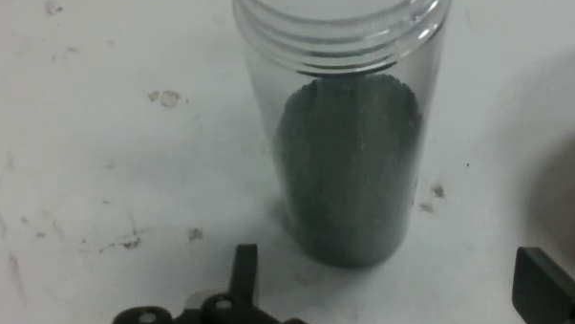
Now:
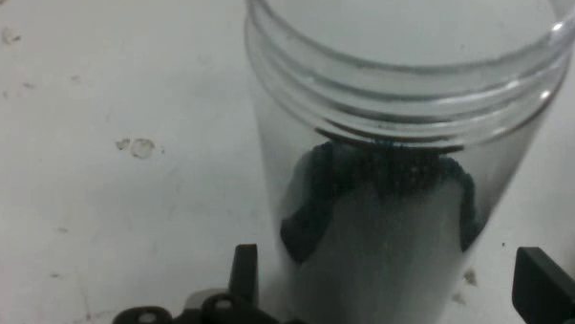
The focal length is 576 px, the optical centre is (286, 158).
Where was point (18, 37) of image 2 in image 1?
[60, 8]
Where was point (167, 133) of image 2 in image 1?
[189, 85]
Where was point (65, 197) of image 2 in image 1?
[109, 141]
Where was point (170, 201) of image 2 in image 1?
[194, 141]
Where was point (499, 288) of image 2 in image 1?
[462, 200]
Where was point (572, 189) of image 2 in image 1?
[530, 118]
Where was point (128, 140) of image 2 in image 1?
[157, 93]
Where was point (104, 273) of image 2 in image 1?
[144, 199]
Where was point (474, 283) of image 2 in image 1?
[442, 196]
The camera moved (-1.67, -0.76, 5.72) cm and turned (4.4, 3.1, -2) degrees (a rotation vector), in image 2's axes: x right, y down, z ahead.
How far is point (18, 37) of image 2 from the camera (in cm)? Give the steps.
Match in image 1: (60, 8)
Lens distortion: small
Corrected for the turn = (60, 8) rotated by (-4.4, -3.1, 2) degrees = (32, 43)
Shift in x = 32 - 18 = 14 px
Pixels from centre = 32 - 286 = -254 px
Depth = (focal length * move right - pixels from centre * move ahead) / shift = (576 * (-1.67) - (-254) * 5.72) / 14 = (-961.92 - (-1452.88)) / 14 = 490.96 / 14 = 35.1 cm
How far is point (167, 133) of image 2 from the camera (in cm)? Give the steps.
Match in image 1: (189, 85)
Lens distortion: small
Corrected for the turn = (189, 85) rotated by (-4.4, -3.1, 2) degrees = (159, 125)
Shift in x = 159 - 167 = -8 px, too small to triangulate
Depth by eye ~ 31.1 cm
